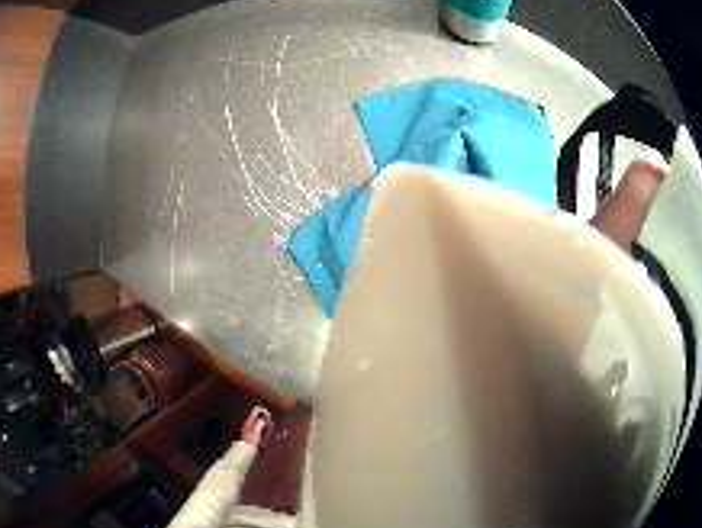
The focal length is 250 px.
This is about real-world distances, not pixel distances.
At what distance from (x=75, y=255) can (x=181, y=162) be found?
0.452 m

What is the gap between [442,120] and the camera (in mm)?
257

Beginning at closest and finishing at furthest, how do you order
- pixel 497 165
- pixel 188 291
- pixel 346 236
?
pixel 497 165
pixel 346 236
pixel 188 291

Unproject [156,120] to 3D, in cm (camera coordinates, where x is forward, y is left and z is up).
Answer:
(35.8, 37.0, 30.3)

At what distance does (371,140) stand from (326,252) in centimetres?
14.9

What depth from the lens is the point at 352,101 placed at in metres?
0.291

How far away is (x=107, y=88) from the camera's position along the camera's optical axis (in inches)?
13.24

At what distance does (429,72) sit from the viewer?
264mm

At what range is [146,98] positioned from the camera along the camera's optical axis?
354 mm

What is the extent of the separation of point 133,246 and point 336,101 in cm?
52.3

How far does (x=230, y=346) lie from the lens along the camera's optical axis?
405mm

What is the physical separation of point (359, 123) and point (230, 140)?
200 millimetres

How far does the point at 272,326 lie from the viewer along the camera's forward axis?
0.375 m

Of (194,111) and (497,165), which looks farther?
(194,111)

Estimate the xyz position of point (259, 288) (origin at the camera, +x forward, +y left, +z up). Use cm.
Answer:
(36.8, 14.1, -3.7)

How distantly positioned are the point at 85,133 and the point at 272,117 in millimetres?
517

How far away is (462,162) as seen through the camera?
0.209 metres

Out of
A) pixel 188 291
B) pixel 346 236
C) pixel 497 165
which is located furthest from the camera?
pixel 188 291

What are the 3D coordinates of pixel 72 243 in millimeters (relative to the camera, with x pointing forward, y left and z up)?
(382, 702, 68)

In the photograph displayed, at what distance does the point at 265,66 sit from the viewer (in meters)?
0.302

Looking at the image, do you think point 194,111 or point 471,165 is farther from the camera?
point 194,111

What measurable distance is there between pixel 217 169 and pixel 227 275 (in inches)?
7.01

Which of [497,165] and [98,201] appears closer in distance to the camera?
[497,165]
